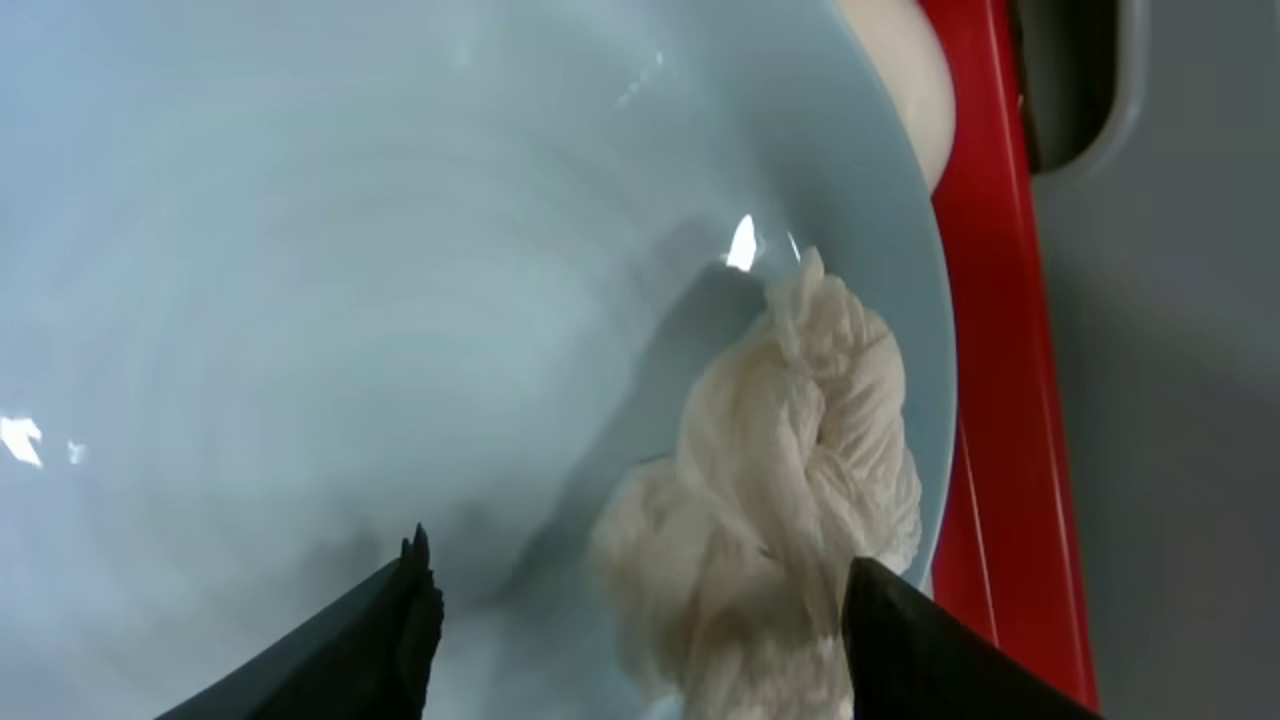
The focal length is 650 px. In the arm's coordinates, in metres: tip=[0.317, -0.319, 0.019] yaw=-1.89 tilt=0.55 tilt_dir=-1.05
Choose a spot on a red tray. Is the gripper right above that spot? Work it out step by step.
Red tray: at (1007, 567)
Spot straight below the gripper: (601, 557)
Gap right in the image ≈ 0.101 m
Gap up in the image ≈ -0.016 m
Image right, in the arm's axes = (cos(yaw), sin(yaw)) = (cos(-1.89), sin(-1.89)) = (-0.314, -0.949)
Image up, in the arm's axes = (-sin(yaw), cos(yaw)) = (0.949, -0.314)
Move = gap right × image right + gap up × image up = 0.101 × (-0.314, -0.949) + (-0.016) × (0.949, -0.314) = (-0.047, -0.091) m
Target = tip + move = (0.317, -0.319) + (-0.047, -0.091) = (0.270, -0.410) m
Distance to move = √((-0.047)² + (-0.091)²) = 0.102 m
Lined up (within 0.02 m)? 0.102 ≥ 0.02, so no
